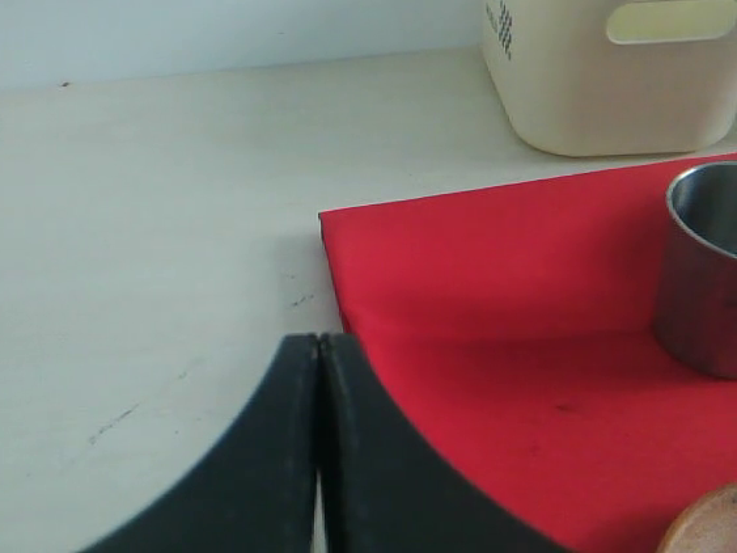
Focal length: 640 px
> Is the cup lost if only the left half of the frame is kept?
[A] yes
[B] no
[A]
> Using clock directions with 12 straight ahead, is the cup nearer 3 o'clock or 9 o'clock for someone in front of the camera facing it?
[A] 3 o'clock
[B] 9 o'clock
[B]
